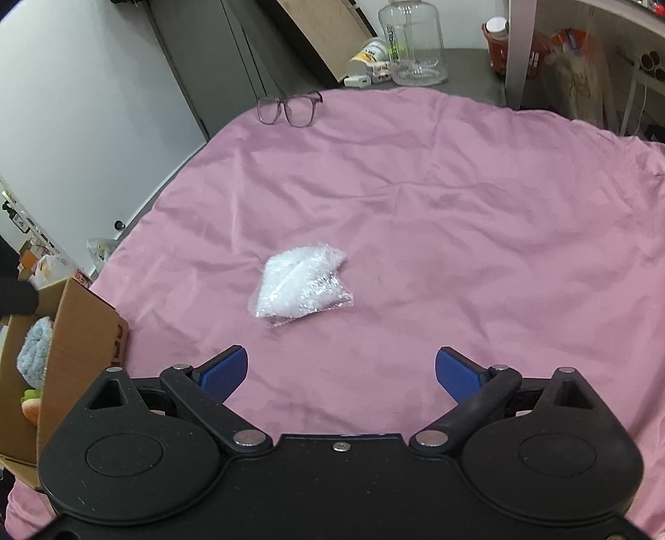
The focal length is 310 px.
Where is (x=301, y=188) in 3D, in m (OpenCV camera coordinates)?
(-0.044, -0.096, 0.336)

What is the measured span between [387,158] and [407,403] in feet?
0.856

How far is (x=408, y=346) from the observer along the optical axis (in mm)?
202

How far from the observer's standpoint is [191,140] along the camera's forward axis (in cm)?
137.4

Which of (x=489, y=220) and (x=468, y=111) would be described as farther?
(x=468, y=111)

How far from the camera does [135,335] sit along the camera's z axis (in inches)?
10.87

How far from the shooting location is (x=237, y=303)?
0.873 feet

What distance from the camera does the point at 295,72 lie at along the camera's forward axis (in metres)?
0.585

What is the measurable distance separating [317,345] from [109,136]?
1.392m

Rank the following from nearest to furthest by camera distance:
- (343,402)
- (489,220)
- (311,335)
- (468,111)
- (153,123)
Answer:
(343,402)
(311,335)
(489,220)
(468,111)
(153,123)

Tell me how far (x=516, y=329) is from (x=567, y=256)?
0.087 meters

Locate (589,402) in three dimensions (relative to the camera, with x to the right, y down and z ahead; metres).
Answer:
(0.070, 0.036, 0.061)

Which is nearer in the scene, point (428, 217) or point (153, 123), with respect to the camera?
point (428, 217)

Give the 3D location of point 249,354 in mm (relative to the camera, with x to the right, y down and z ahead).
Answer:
(-73, 63, 232)

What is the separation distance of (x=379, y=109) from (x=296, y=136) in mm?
126

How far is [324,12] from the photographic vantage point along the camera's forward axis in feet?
1.913

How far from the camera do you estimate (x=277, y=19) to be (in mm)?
496

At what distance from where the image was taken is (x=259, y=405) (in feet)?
0.671

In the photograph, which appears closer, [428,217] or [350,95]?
[428,217]

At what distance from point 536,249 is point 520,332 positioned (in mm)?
81

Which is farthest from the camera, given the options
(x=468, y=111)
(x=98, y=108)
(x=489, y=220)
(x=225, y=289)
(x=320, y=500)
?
(x=98, y=108)

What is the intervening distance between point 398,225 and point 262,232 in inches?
5.44

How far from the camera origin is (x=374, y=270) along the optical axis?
0.825 ft
